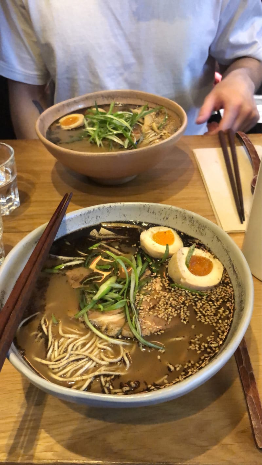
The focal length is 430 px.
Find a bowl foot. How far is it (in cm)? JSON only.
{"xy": [112, 180], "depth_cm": 53.6}
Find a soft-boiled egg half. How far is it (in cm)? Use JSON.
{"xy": [196, 269], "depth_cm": 39.6}
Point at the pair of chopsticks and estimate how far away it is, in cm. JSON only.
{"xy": [230, 173], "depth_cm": 55.2}
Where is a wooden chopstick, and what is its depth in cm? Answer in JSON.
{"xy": [230, 172], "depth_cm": 55.2}
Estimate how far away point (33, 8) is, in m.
0.633
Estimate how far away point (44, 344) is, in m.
0.357
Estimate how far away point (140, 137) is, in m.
0.546
